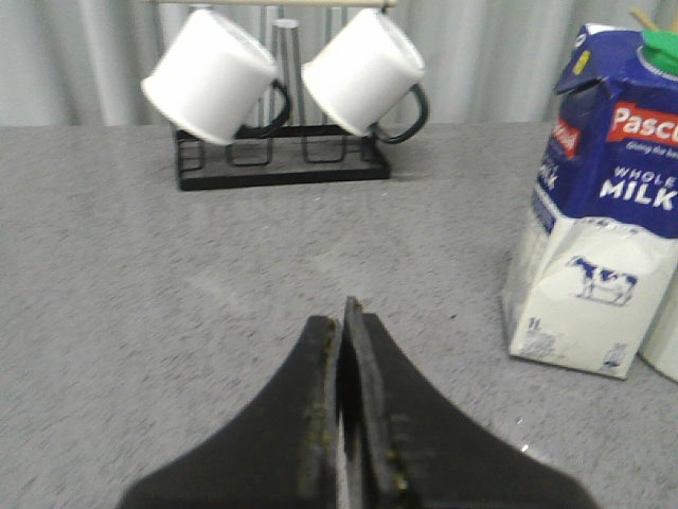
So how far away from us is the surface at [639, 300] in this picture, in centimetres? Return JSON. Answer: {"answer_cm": 30.7}
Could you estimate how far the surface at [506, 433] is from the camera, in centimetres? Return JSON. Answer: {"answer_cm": 30.7}
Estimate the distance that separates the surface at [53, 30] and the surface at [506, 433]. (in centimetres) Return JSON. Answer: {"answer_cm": 63.5}
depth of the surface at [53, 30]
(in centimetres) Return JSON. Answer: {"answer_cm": 61.1}
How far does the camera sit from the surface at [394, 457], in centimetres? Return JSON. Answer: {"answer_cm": 6.5}
